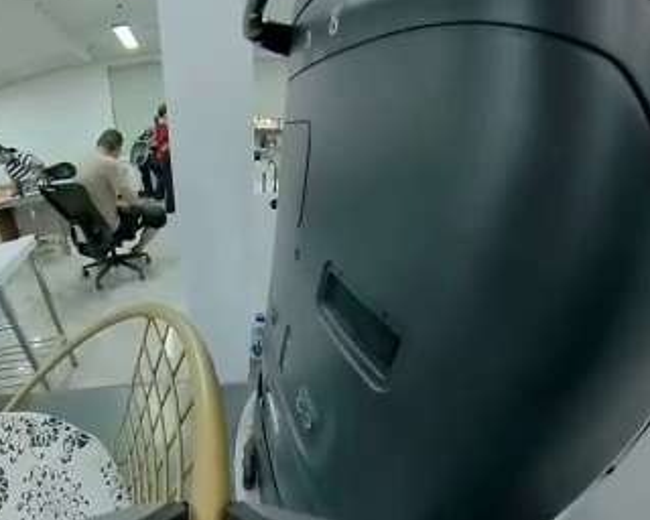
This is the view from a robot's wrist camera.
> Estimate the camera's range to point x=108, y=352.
1.48 m
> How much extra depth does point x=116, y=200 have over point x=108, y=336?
0.50 m
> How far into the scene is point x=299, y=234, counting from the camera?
0.40 m
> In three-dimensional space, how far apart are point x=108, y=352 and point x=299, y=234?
1.74 m
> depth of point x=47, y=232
2.75 m
